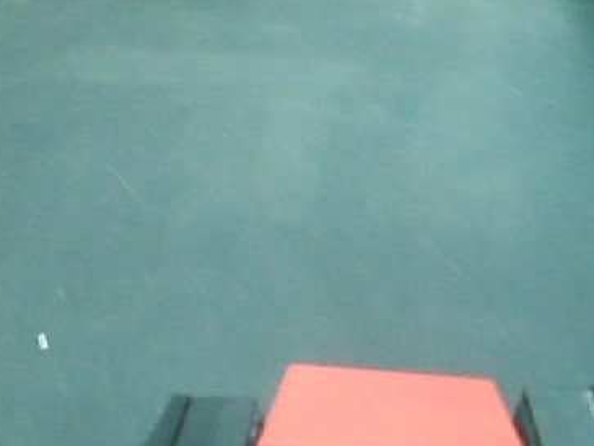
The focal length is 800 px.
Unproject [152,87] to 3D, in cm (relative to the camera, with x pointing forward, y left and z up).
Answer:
(67.6, 11.7, 11.1)

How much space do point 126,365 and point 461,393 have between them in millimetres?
341

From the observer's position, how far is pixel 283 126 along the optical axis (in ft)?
2.035

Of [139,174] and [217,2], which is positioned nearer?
[139,174]

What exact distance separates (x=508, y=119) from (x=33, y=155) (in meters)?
0.354

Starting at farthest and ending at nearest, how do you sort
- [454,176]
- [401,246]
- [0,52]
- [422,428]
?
[0,52]
[454,176]
[401,246]
[422,428]

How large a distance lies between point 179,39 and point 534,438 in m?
0.695

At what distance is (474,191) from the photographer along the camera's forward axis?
1.782 ft

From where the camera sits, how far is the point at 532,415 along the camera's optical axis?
9.7cm

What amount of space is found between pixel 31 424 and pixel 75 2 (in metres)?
0.527

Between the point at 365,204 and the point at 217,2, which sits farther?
the point at 217,2

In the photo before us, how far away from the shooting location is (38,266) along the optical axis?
1.628 ft

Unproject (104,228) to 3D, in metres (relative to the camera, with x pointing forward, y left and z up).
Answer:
(0.523, 0.120, -0.004)

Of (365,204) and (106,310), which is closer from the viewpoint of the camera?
(106,310)

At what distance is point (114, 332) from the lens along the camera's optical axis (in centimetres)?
44.8

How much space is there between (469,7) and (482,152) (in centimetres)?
27.2

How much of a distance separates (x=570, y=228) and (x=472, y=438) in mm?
439

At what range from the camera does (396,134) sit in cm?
60.7

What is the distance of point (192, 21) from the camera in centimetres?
77.6

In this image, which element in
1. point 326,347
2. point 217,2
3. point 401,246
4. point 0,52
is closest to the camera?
point 326,347

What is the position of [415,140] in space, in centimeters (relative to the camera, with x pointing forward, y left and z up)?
(59.7, -8.9, 6.2)

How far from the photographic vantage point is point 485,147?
588mm

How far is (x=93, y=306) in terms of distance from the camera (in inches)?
18.33
